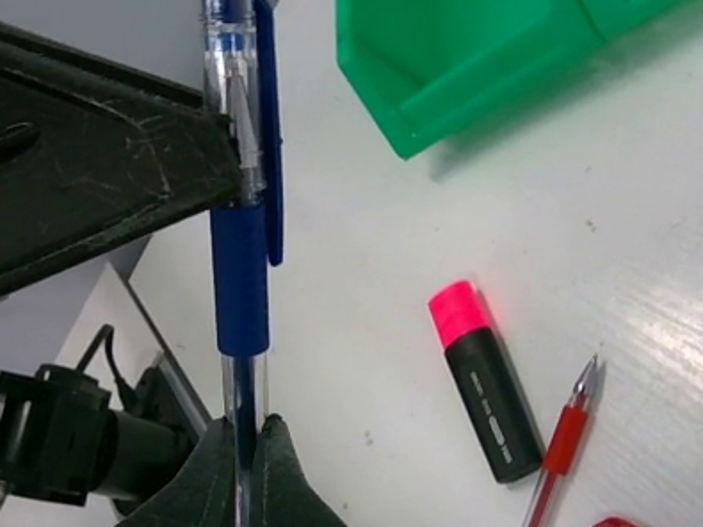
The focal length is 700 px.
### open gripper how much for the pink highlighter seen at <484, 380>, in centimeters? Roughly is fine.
3 centimeters

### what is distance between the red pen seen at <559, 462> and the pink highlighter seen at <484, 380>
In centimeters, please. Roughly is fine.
5 centimeters

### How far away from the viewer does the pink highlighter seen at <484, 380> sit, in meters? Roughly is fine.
0.33 meters

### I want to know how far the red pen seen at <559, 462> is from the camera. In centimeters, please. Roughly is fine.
30 centimeters

